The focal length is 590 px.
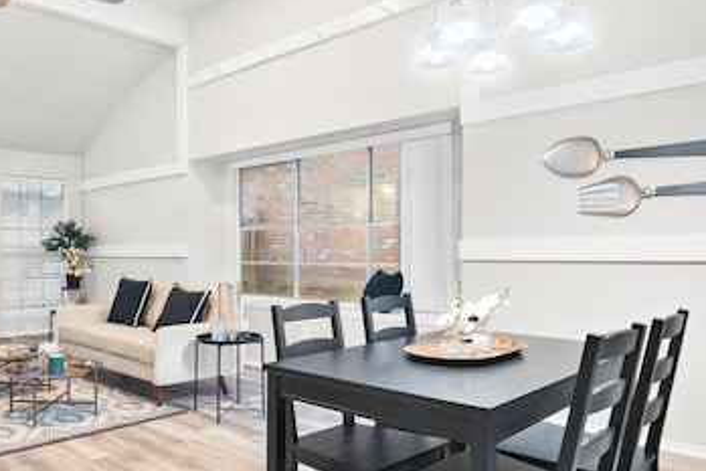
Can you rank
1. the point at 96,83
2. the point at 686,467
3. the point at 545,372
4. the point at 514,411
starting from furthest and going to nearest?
the point at 96,83 > the point at 686,467 > the point at 545,372 > the point at 514,411

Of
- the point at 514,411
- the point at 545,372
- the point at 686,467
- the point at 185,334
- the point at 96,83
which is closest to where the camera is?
the point at 514,411

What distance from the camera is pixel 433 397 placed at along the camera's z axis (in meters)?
1.58

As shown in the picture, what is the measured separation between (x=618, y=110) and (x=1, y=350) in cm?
430

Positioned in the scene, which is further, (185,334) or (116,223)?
(116,223)

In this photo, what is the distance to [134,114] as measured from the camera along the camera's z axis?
6827 mm

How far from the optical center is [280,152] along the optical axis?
18.6ft

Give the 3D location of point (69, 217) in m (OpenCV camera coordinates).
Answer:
(-3.95, -0.25, 7.73)

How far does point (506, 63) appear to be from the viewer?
287cm

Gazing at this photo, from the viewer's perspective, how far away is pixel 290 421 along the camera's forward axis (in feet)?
6.78

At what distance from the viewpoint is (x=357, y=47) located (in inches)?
187

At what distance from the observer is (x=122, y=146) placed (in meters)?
7.02

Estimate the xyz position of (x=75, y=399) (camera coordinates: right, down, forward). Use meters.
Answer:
(-2.11, 1.25, 4.18)

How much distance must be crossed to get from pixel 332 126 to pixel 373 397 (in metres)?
3.45

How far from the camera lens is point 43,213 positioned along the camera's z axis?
7556 millimetres

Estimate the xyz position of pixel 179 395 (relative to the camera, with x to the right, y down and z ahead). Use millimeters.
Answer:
(-1409, 1284, 4534)

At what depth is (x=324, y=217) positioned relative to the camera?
17.9ft

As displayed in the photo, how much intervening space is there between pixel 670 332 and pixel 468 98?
2.51 metres

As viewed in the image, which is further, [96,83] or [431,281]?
[96,83]

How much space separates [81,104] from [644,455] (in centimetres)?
679

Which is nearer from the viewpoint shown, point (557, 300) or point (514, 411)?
point (514, 411)

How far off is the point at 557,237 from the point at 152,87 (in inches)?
190

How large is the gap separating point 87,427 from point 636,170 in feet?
11.9
